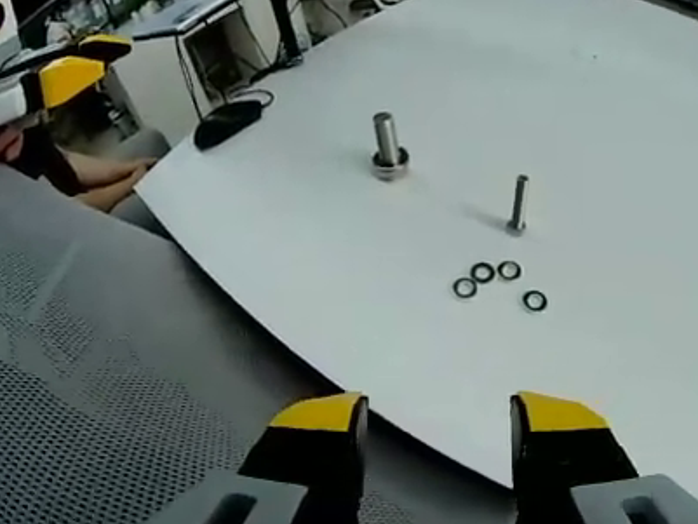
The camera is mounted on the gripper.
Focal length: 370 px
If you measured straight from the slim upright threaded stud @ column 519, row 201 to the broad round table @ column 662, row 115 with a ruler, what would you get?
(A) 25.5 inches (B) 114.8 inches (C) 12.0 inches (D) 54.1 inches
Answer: (C) 12.0 inches
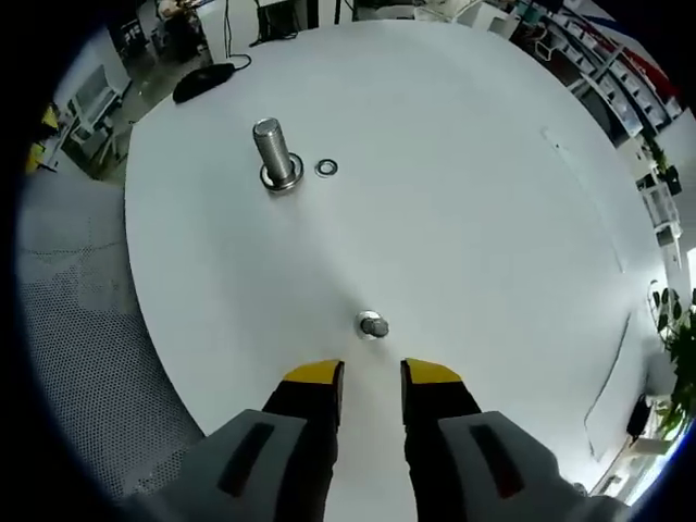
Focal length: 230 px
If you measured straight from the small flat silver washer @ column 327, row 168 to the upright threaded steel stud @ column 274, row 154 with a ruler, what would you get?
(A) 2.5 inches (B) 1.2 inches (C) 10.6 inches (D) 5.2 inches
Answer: (A) 2.5 inches
